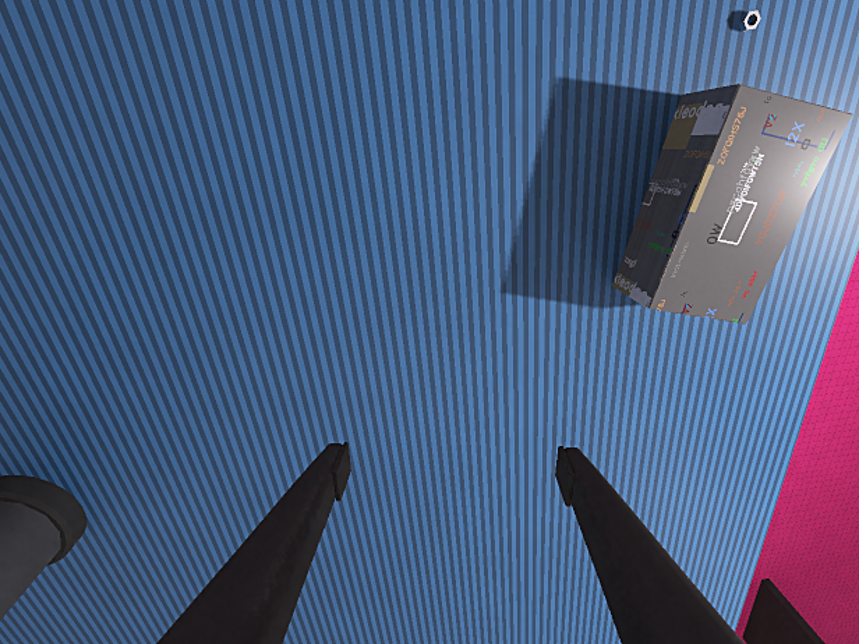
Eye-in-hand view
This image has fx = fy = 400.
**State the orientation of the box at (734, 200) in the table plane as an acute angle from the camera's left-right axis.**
around 80 degrees

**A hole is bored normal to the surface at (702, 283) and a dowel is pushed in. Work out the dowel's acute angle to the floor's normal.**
around 0 degrees

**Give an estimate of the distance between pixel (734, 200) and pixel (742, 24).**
around 0.11 meters

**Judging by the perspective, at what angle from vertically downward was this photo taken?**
around 24 degrees

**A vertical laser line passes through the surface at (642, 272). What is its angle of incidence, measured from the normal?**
around 90 degrees

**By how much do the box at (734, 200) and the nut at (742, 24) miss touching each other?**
around 0.04 meters

